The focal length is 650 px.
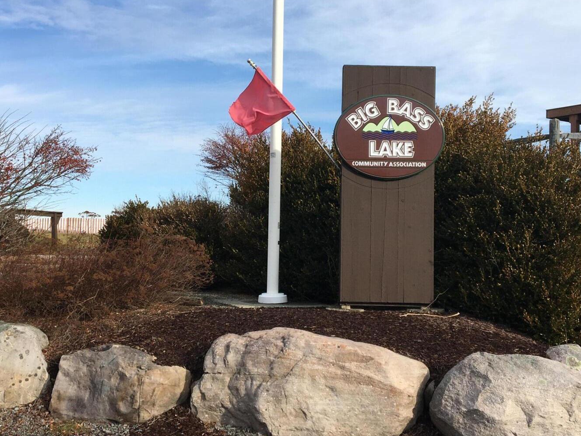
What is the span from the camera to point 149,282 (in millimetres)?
7997

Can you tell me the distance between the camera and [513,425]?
4.99m

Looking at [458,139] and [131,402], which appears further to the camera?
[458,139]

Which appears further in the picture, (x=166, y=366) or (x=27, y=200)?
(x=27, y=200)

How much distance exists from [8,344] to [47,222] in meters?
14.3

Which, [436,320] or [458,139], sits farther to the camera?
[458,139]

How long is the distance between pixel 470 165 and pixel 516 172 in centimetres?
74

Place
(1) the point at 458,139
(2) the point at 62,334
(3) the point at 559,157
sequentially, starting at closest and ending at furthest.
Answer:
(2) the point at 62,334
(3) the point at 559,157
(1) the point at 458,139

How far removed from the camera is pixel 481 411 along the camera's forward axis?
5.02 metres

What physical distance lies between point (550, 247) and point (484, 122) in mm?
4775

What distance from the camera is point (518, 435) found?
4.99m

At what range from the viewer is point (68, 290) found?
707cm

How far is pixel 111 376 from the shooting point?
5.82 meters

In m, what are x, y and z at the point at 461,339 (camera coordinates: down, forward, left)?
(1.23, 6.65, -1.74)

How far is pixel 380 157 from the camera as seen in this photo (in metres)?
7.98

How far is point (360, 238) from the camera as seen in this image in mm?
8035

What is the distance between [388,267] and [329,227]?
5.66 feet

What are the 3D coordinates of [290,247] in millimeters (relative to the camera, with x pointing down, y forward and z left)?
(440, 9848, -8)

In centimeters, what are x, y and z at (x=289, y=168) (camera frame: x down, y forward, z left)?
(-79, 1052, 2)

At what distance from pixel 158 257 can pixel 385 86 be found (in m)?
3.57

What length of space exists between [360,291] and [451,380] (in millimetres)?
2775

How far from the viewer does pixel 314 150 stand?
10818mm

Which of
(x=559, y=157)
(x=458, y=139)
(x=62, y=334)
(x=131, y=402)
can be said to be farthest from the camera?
(x=458, y=139)
